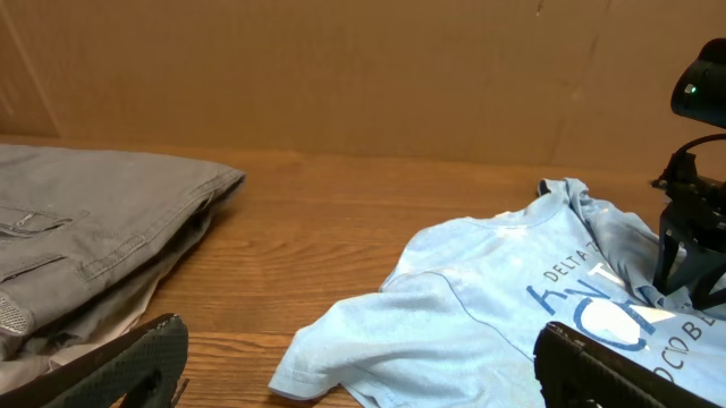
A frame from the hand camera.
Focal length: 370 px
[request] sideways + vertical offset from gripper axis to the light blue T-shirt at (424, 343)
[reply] right 4.6 centimeters, down 14.9 centimeters
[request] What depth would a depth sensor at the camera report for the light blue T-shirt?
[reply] about 28.4 centimeters
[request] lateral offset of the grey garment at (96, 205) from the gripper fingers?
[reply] left 22.5 centimeters
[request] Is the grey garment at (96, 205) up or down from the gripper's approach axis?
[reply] down
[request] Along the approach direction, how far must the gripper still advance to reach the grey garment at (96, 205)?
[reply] about 20.4 centimeters
